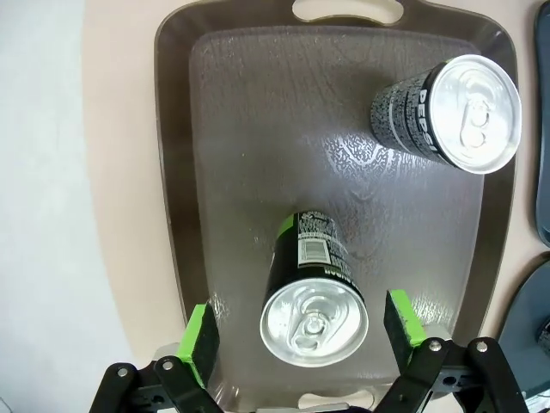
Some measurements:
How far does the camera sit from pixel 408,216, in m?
0.245
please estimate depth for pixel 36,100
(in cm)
22.0
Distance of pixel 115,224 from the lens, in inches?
10.2
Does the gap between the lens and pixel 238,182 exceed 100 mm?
yes
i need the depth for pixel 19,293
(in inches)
11.7
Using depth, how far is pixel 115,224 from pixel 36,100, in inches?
6.1
